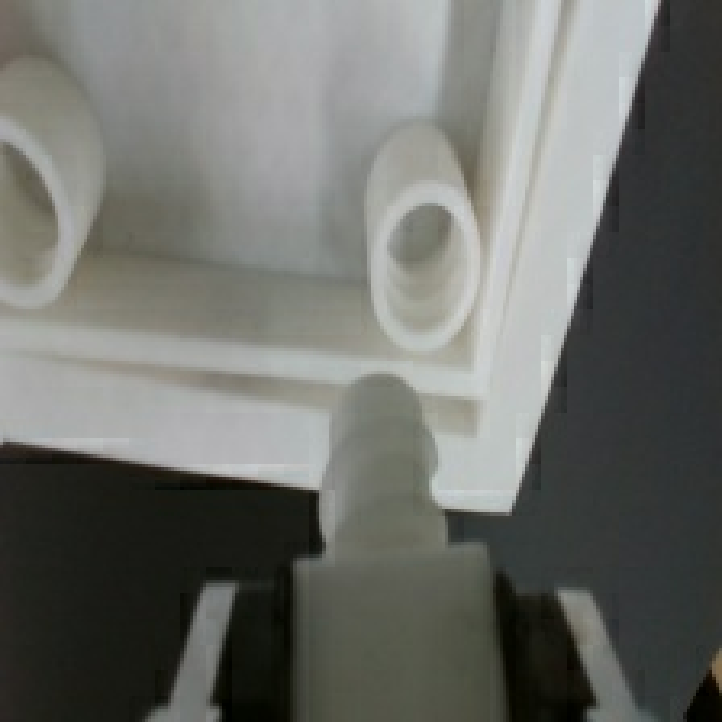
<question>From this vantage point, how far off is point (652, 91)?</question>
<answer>16.6 centimetres</answer>
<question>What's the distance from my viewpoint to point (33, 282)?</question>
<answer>14.3 centimetres</answer>
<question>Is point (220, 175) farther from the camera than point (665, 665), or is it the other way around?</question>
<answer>Point (665, 665)</answer>
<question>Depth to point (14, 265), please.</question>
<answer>14.5 centimetres</answer>
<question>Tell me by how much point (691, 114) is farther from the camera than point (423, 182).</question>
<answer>2.6 centimetres</answer>
